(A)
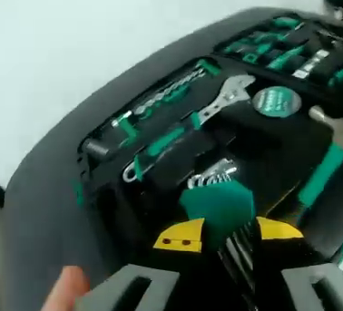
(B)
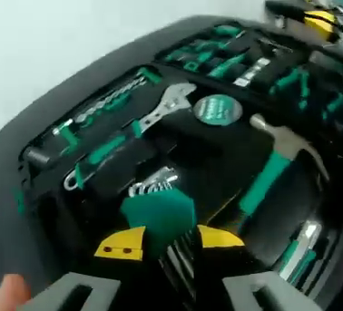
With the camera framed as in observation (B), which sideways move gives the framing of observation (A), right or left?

Left

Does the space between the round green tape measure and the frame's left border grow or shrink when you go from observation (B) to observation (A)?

Grow

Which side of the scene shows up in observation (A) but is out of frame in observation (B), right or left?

Left

